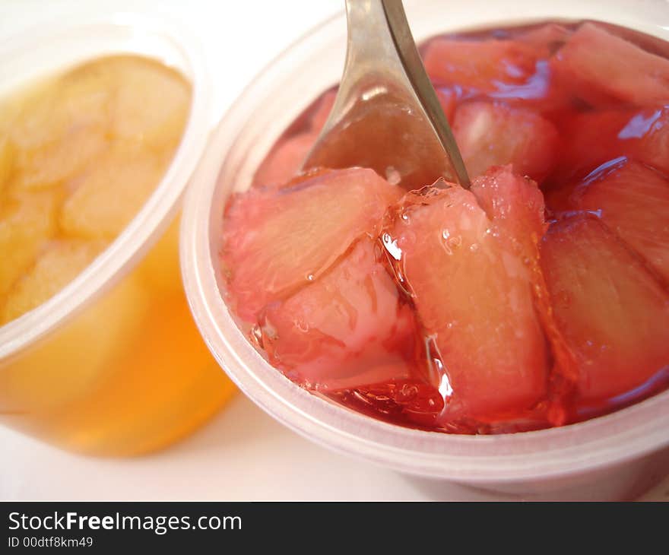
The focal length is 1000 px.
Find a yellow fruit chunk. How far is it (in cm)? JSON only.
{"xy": [58, 131], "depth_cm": 15.2}
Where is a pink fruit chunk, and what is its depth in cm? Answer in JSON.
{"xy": [470, 302], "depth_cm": 11.0}
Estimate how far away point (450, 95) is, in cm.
13.4
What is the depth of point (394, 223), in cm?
11.7
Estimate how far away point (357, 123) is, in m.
0.132
